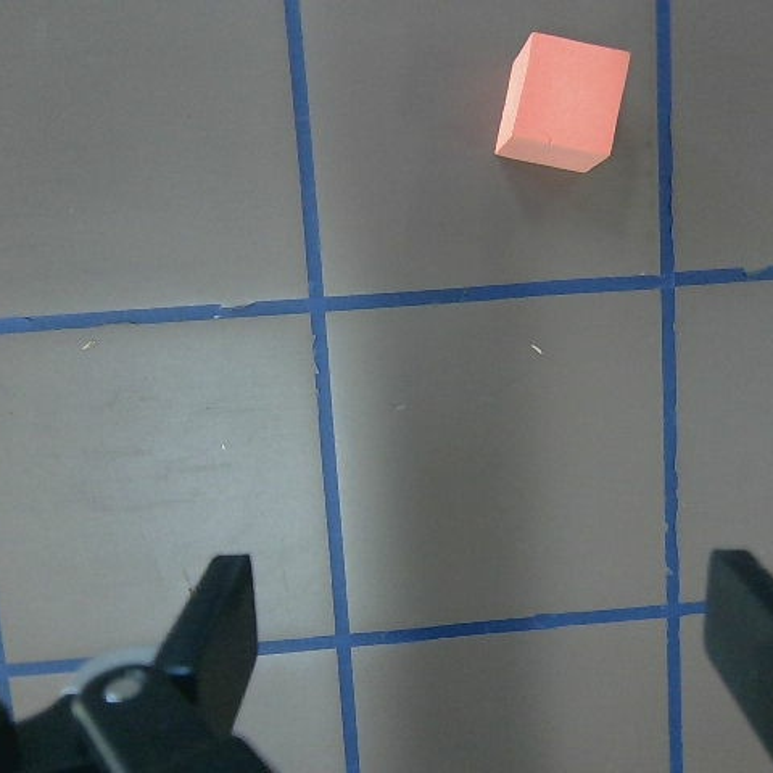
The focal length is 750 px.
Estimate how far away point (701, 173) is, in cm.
50.8
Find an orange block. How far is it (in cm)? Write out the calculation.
Pixel: (564, 97)
Endpoints: (550, 164), (575, 41)
Size in the image = √((575 - 550)² + (164 - 41)²) = 126 px
True size ≈ 7.2 cm
Distance = focal length · true size / size in the image = 750 · 7.2 / 126 = 42.9 cm
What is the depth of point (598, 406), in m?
0.53
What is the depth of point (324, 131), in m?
0.49
